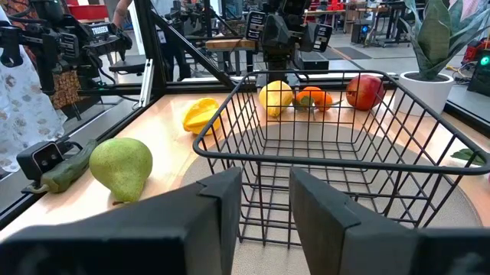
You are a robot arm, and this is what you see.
The width across the green pear at pixel (121, 160) works out to 8.0 centimeters.
Of the small yellow fruit at pixel (276, 95) and the basket at pixel (378, 150), the lower depth value goes to the basket.
